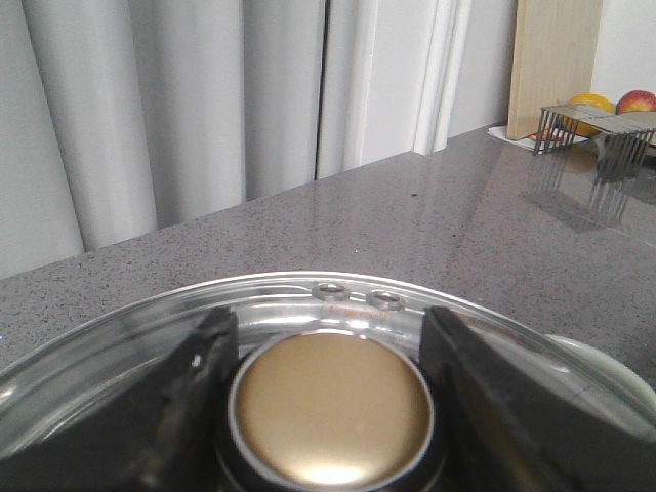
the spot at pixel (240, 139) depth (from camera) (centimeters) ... 56.3
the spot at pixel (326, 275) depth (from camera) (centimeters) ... 21.7
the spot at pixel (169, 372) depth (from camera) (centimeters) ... 8.4
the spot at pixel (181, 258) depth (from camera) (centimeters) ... 47.2
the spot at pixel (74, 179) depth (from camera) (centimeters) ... 46.6
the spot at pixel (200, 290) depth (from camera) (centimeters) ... 20.9
